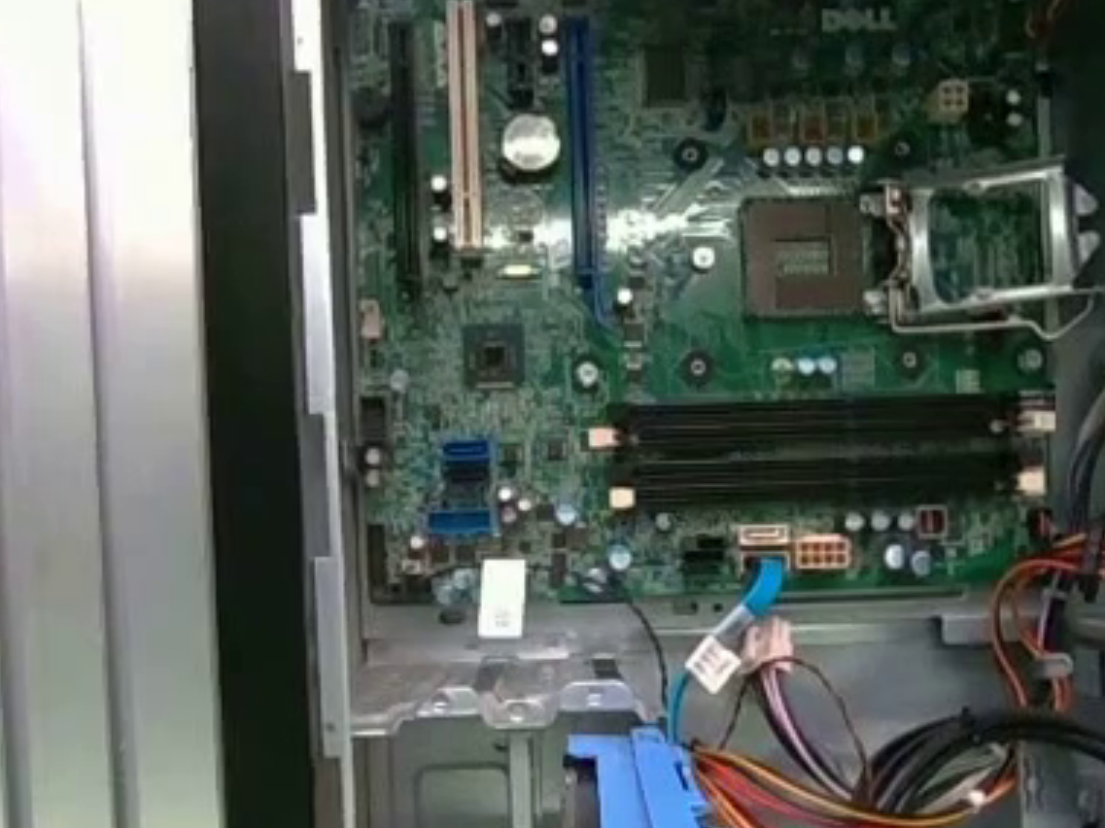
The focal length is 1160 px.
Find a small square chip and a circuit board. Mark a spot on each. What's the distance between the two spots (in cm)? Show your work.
Small square chip: at (800, 240), depth ≈ 40.7 cm
Circuit board: at (619, 155), depth ≈ 40.7 cm
Gap across the image ≈ 7.1 cm
Depth gap = 40.7 - 40.7 = 0.0 cm
Straight-line distance = √(gap across the image² + depth gap²) = √(7.1² + 0.0²) = 7.1 cm
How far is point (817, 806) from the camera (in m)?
0.352
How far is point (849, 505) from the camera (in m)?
0.407
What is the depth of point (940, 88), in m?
0.396
